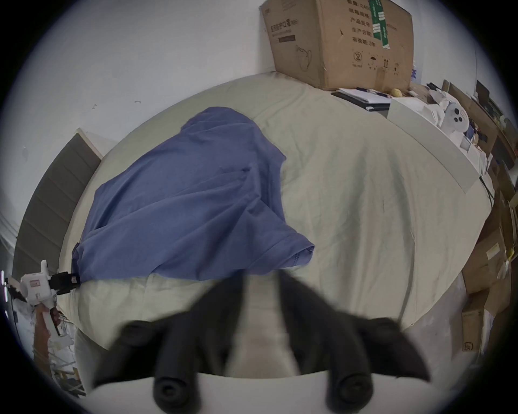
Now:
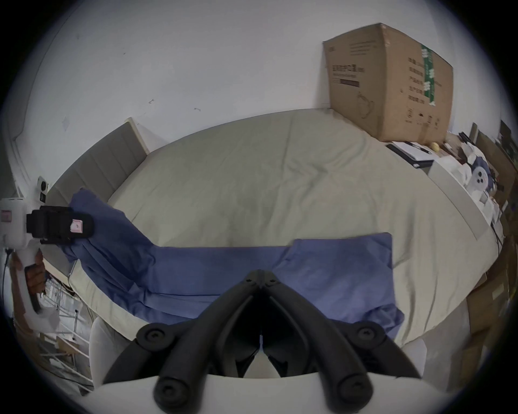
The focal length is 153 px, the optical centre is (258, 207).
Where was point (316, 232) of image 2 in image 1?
hidden
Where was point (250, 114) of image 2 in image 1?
[191, 93]
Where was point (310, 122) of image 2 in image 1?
[247, 86]
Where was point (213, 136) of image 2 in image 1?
[152, 125]
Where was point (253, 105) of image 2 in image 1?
[192, 83]
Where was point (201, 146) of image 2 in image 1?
[140, 137]
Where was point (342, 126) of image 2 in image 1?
[281, 83]
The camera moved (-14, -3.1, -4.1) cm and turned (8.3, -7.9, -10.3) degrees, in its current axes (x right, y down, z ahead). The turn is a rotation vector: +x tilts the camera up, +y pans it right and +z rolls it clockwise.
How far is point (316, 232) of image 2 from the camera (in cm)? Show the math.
Match in image 1: hidden, so can't triangulate
Estimated depth ≈ 26.6 cm
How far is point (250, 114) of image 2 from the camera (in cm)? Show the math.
Match in image 1: (191, 93)
Lens distortion: too large to triangulate
Estimated depth ≈ 95.4 cm
